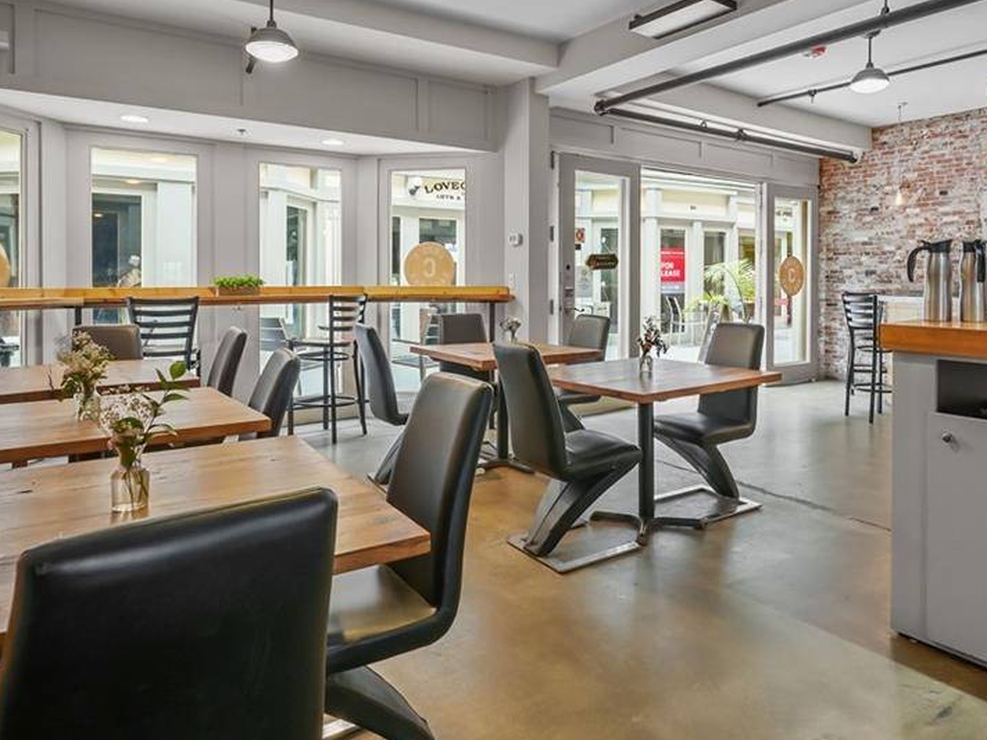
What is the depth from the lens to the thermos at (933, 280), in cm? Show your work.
Edges: (929, 240), (930, 321)
Physical size across the line of sight ~ 29.7 cm
Size in pixels = sqrt((930 - 929)**2 + (321 - 240)**2) = 81 px
Focal length ~ 670 px
Distance = focal length * physical size / size in pixels = 670 * 29.7 / 81 = 245.7 cm
